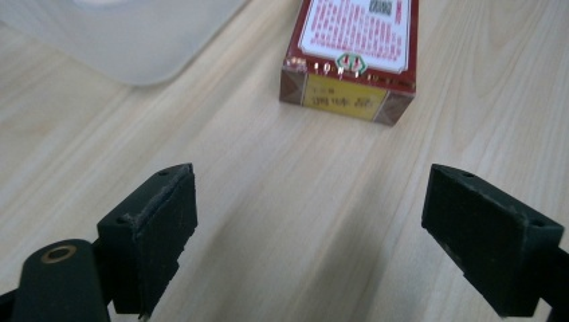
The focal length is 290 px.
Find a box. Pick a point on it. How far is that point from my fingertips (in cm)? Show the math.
Where the fingertips would meet: at (309, 180), depth ~ 11.4 cm
Box: at (348, 74), depth ~ 12.7 cm
Forward = object depth - fingertip depth = 12.7 - 11.4 = 1.3 cm
Right of the fingertips ~ 1.8 cm
Down from the fingertips ~ -4.5 cm
Distance = sqrt(forward**2 + right**2 + down**2) = sqrt(1.3**2 + 1.8**2 + (-4.5)**2) = 5.0 cm
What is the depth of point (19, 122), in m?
0.135
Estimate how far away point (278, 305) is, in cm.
10.8
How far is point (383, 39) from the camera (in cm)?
13.6
